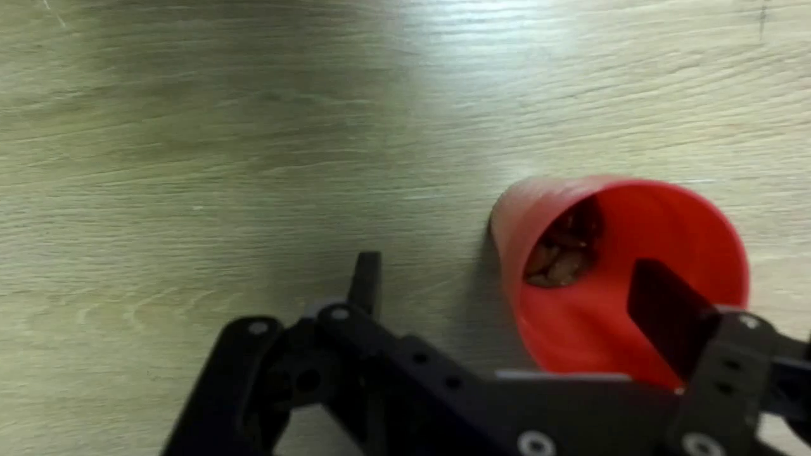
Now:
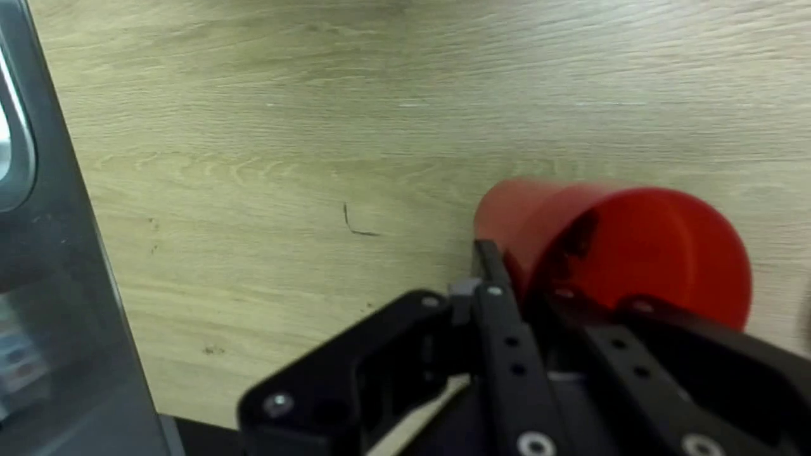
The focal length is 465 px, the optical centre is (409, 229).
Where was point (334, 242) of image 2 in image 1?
hidden
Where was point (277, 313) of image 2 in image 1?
out of view
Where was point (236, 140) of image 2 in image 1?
[136, 265]
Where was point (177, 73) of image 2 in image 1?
[30, 167]
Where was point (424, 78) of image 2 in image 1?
[437, 161]
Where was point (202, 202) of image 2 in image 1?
[67, 367]
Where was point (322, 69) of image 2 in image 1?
[285, 154]
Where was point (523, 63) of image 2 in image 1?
[569, 138]
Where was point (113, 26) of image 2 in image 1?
out of view
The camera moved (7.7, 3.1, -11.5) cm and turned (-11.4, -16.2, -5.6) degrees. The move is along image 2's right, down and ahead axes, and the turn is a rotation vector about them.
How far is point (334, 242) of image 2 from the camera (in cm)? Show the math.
In image 1: hidden, so can't triangulate
Depth ≈ 41.5 cm
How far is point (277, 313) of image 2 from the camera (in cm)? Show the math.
In image 1: out of view, so can't triangulate
Depth ≈ 47.0 cm
